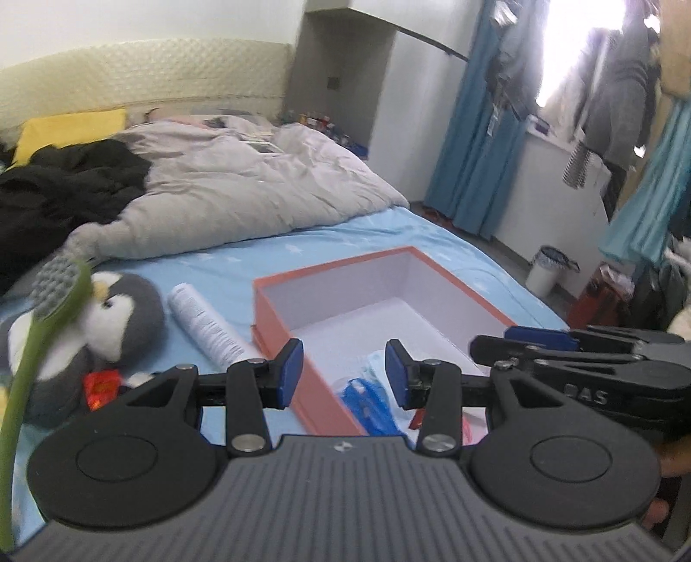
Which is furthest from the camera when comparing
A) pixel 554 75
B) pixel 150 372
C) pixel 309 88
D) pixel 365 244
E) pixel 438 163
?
pixel 438 163

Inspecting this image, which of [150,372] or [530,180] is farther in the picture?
[530,180]

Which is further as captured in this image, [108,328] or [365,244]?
[365,244]

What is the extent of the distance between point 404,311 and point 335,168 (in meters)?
0.672

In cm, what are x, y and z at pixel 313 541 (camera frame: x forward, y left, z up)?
(3.6, 0.5, -4.0)

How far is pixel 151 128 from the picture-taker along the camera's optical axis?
84.3 cm

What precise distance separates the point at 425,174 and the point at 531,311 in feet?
6.255

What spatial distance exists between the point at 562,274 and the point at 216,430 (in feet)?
7.626

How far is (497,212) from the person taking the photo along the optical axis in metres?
2.199

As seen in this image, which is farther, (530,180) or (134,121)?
(530,180)

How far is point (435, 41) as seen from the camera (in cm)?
164.5

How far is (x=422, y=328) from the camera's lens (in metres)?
0.579

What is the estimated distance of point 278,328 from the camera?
1.244ft

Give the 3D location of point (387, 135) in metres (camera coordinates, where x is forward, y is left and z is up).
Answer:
(1.944, -0.272, 0.880)

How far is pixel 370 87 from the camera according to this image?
5.859 ft

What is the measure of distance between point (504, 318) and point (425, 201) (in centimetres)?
223.8

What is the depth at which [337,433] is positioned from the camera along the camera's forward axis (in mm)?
306

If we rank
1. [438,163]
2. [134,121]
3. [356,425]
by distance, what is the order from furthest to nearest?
1. [438,163]
2. [134,121]
3. [356,425]

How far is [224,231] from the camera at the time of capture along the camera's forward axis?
640 millimetres

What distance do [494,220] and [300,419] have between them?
7.469ft

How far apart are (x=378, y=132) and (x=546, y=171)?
120.0 centimetres

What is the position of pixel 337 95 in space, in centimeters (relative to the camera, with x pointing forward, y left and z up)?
(202.1, 5.3, 122.6)

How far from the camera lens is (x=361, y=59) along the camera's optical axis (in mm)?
1767
